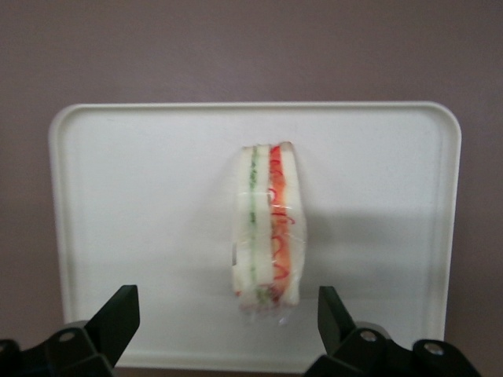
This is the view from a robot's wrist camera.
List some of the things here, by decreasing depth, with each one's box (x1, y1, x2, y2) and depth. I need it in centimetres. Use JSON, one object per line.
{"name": "white plastic tray", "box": [50, 102, 461, 372], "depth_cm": 29.7}
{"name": "wrapped sandwich", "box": [233, 142, 307, 313], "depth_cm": 22.1}

